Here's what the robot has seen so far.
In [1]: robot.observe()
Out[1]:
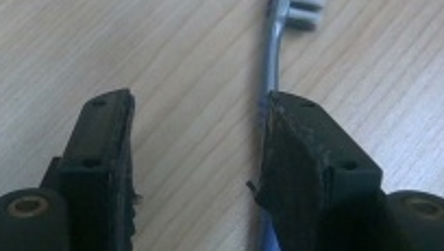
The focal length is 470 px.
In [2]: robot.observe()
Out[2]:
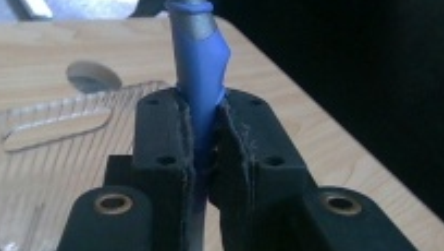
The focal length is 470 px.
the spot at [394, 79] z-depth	51.3 inches
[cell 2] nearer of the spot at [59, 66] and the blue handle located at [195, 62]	The blue handle located at [195, 62]
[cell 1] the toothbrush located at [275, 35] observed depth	6.5 inches
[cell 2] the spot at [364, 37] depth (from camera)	52.5 inches
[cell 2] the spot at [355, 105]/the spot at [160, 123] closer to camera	The spot at [160, 123]
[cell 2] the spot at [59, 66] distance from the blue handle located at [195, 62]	12.6 inches
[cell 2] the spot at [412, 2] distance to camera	49.3 inches
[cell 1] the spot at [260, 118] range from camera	6.6 inches
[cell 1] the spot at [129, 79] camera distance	6.4 inches
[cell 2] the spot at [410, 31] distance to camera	49.7 inches
